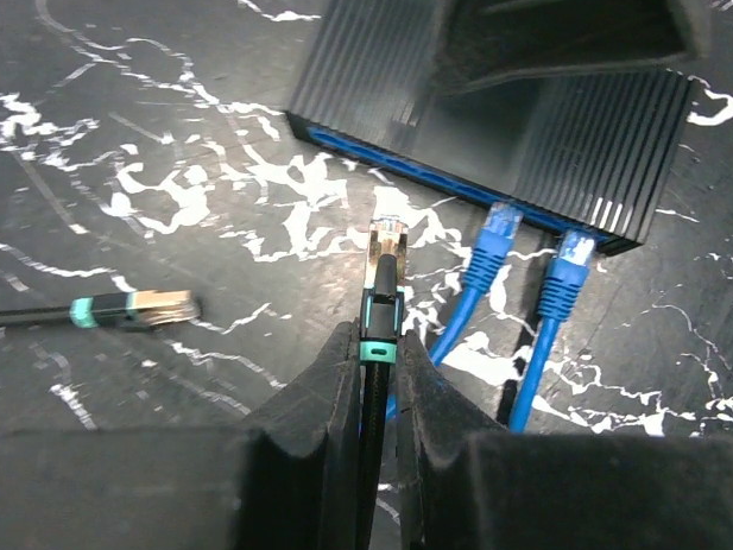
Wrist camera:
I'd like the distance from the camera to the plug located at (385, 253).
The depth is 145 mm.
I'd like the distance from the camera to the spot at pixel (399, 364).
The depth is 119 mm.
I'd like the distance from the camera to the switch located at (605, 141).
The depth is 181 mm.
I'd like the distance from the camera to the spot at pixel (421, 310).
The depth is 205 mm.
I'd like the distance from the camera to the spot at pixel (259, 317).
The depth is 209 mm.
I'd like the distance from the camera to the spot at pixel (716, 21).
The depth is 208 mm.
